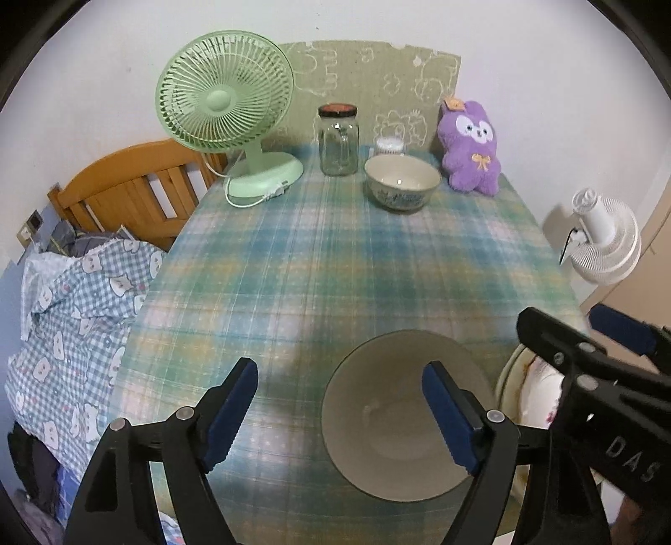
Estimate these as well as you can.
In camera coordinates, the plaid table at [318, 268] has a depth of 34.3 cm.
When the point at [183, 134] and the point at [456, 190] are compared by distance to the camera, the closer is the point at [183, 134].
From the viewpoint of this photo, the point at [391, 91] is 42.7 cm away.
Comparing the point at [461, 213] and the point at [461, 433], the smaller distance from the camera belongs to the point at [461, 433].
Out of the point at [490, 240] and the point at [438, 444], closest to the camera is the point at [438, 444].
